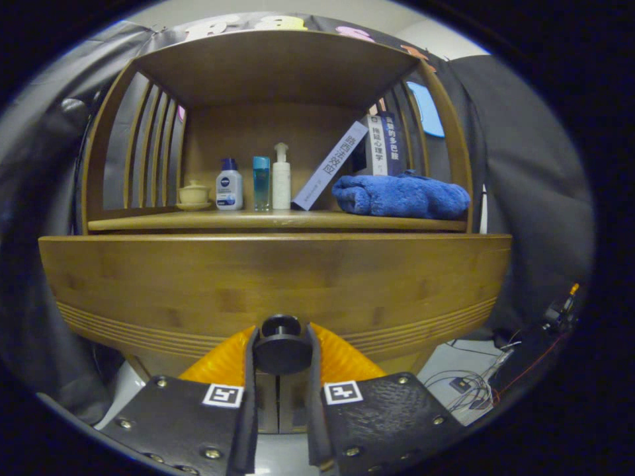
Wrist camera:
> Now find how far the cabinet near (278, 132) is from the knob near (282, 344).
0.586m
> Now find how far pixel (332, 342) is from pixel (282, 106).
0.652m
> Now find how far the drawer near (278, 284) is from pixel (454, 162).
0.322m
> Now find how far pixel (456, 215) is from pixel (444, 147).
0.646m
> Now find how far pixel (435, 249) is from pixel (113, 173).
0.766m
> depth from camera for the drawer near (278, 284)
0.137m
